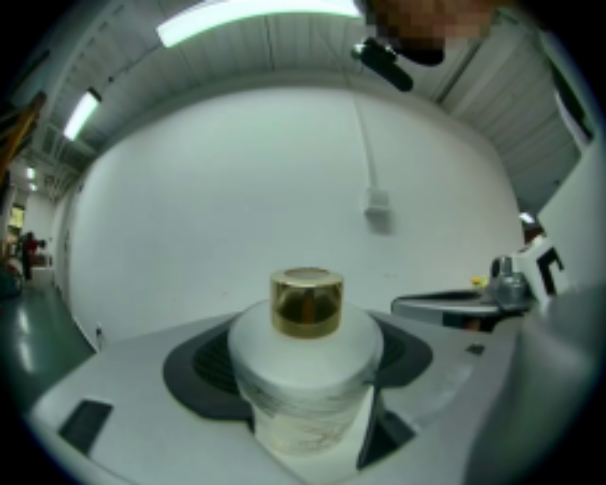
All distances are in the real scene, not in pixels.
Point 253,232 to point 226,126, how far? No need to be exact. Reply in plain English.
I get 25in.
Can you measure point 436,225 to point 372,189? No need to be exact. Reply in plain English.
It comes to 14in.
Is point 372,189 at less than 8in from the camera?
no
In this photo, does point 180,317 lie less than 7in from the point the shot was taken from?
no
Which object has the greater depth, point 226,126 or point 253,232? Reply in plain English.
Point 226,126.
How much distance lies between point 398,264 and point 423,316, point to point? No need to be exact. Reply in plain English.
The distance is about 17in.
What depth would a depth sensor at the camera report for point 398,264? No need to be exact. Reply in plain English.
Looks like 18in.
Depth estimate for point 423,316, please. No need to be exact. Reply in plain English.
About 4in.
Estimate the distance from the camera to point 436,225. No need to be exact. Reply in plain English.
Roughly 20in from the viewpoint.
